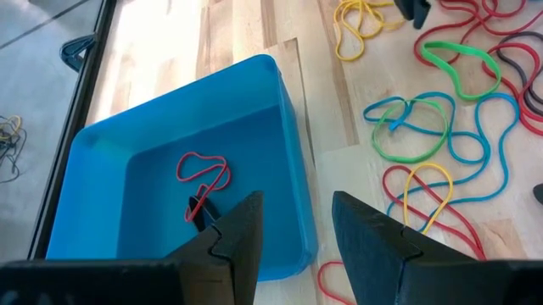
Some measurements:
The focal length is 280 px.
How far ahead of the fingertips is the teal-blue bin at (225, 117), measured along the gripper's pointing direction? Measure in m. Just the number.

0.210

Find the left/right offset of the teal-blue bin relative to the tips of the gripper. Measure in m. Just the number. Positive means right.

-0.066

